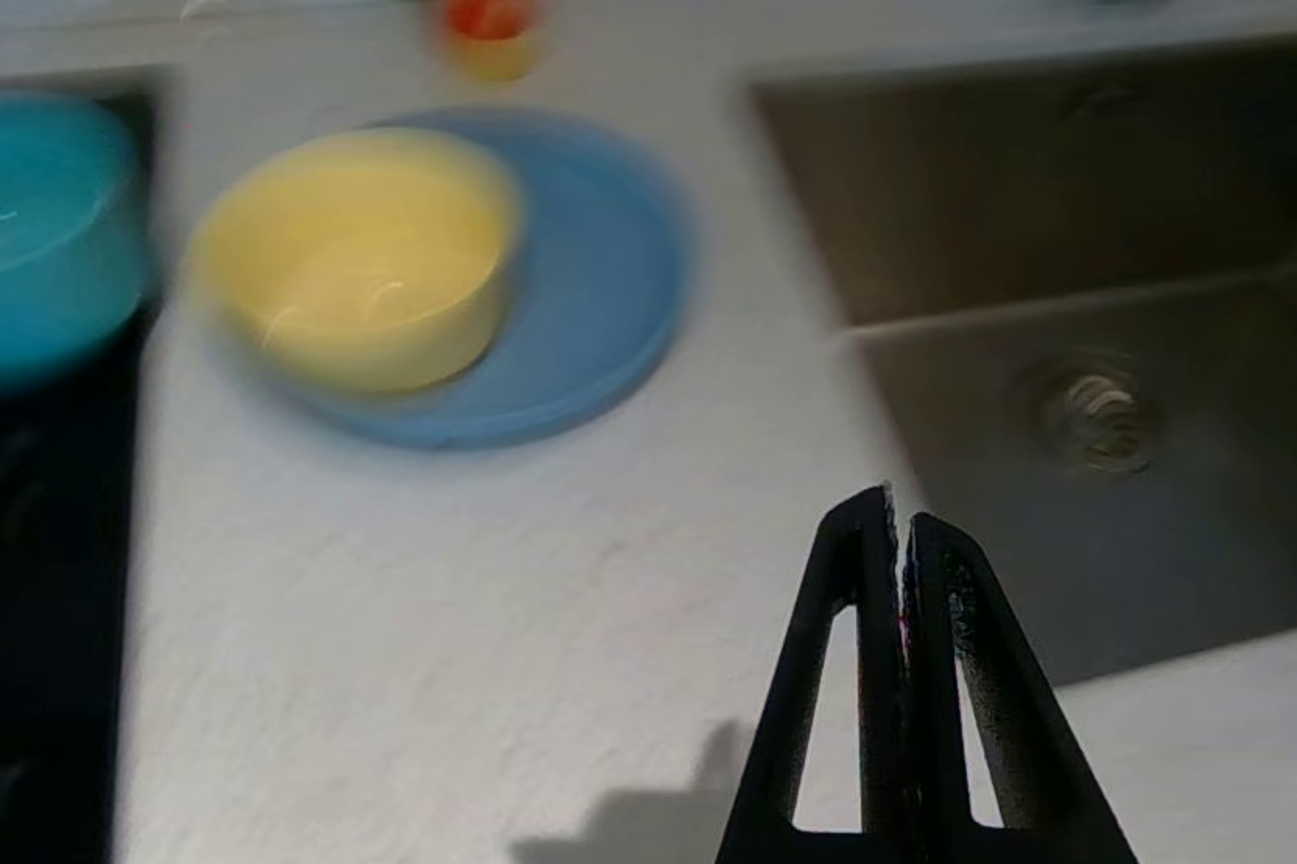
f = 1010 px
Looking at the yellow bowl, how wide is it? Answer in a sentence.

My estimate is 119 millimetres.

